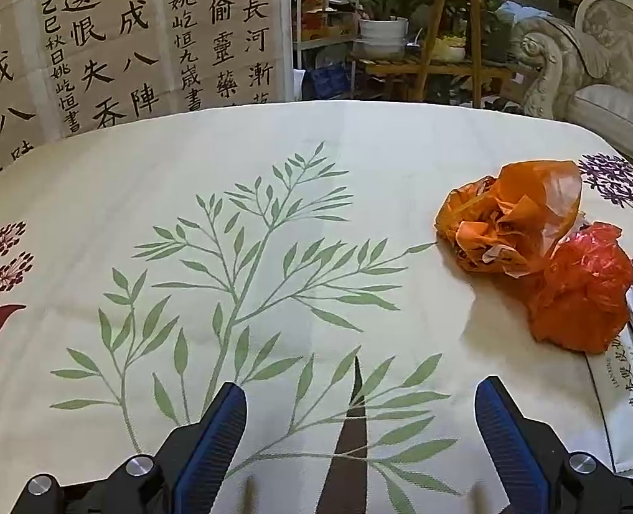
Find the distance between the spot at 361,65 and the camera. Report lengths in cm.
The depth is 108 cm.
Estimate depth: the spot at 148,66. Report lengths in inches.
Roughly 29 in.
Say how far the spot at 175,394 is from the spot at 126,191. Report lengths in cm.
20 cm or so.
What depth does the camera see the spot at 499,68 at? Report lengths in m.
Roughly 1.09 m from the viewpoint.
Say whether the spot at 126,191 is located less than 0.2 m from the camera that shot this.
No
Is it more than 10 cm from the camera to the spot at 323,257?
Yes
